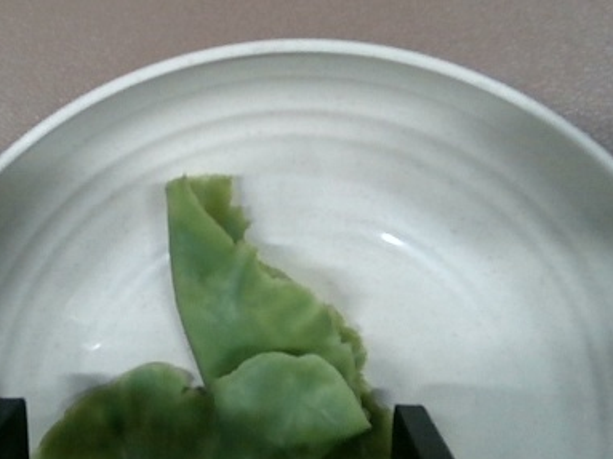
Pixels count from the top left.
the beige plate located at x=501, y=176 up/down from approach axis (gripper frame) (centimeters; positive means up):
6.9
the lettuce located at x=231, y=450 lateral displacement (centimeters; use signs: + is right):
0.6
the beige plate located at x=501, y=176 offset left or right (centimeters; count right as positive):
6.8
